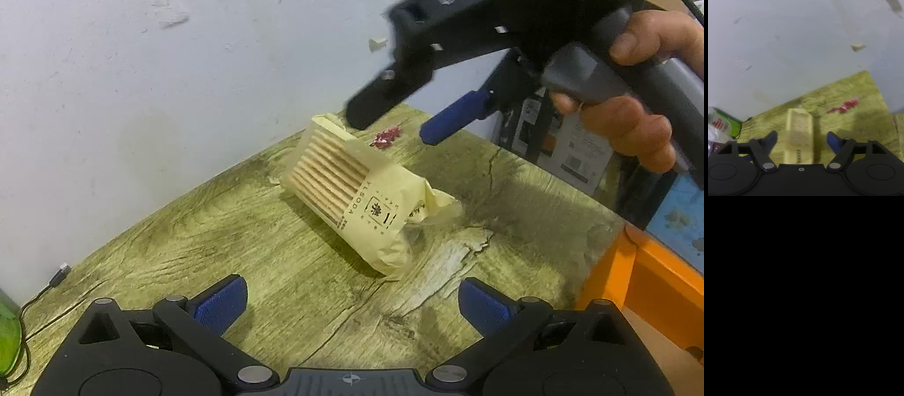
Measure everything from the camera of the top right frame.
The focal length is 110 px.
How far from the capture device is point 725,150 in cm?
6.2

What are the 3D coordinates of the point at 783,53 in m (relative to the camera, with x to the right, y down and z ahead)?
(-0.042, -0.084, 0.198)

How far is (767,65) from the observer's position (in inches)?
8.49

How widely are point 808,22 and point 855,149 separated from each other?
7.22 inches

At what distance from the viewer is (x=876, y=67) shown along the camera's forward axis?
0.221 metres

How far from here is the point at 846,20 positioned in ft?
0.482

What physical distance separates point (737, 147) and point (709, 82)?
0.281 meters

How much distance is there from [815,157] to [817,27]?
226mm

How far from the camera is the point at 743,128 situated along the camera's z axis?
37.4cm

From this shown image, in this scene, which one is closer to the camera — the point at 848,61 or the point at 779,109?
the point at 848,61

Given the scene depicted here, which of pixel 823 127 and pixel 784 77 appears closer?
pixel 823 127

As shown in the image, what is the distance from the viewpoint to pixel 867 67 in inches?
8.78

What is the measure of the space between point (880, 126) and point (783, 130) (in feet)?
0.700

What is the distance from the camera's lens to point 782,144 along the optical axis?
0.241 meters

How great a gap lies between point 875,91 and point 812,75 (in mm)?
137

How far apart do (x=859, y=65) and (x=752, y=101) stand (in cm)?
29.6

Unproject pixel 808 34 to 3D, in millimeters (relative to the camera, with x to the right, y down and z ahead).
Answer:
(5, -109, 170)

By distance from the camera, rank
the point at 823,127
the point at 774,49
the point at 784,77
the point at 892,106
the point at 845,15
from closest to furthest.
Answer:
1. the point at 845,15
2. the point at 774,49
3. the point at 823,127
4. the point at 784,77
5. the point at 892,106

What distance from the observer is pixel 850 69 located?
230 mm

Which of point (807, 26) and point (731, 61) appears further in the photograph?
point (731, 61)

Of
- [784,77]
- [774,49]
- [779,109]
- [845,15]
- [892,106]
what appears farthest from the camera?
[892,106]

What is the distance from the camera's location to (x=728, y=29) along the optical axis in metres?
0.140

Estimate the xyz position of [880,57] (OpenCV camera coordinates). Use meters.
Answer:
(0.162, -0.092, 0.198)
